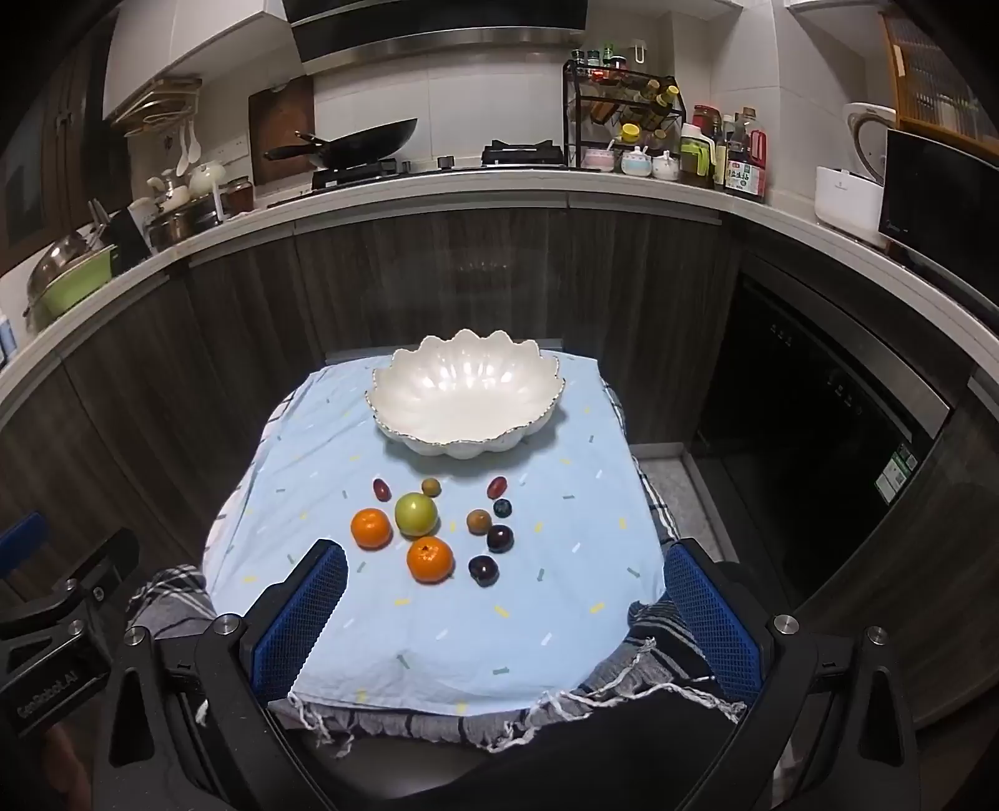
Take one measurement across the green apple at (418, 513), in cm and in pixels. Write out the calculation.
Real span ≈ 4.8 cm
Edges: (395, 522), (436, 507)
Span in pixels = sqrt((436 - 395)^2 + (522 - 507)^2) = 44 px
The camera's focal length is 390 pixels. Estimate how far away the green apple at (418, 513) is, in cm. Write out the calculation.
Distance = focal length * real span / span in pixels = 390 * 4.8 / 44 = 42.5 cm
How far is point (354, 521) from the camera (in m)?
0.40
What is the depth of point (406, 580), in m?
0.37
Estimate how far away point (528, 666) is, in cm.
30.2
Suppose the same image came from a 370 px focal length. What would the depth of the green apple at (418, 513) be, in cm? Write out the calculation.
Distance = focal length * real span / span in pixels = 370 * 4.8 / 44 = 40.4 cm
